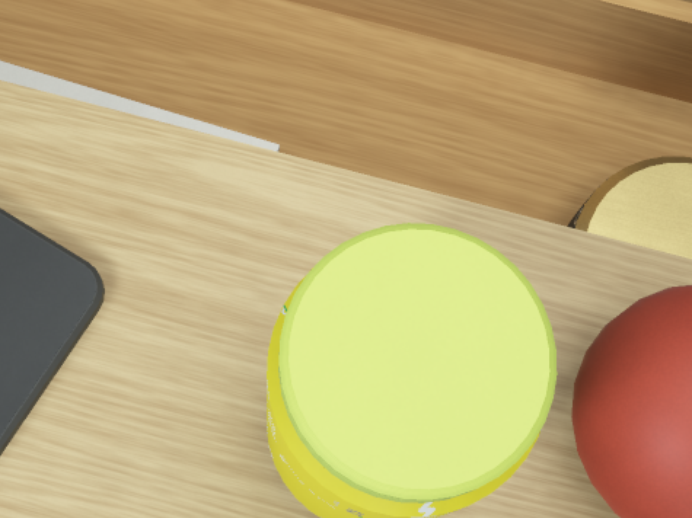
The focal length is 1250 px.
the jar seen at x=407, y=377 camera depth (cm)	26.4
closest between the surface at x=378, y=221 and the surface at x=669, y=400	surface at x=669, y=400
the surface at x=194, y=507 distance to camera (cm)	37.2
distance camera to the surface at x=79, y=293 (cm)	37.7
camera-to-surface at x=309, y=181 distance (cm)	39.9
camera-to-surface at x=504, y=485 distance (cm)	37.9
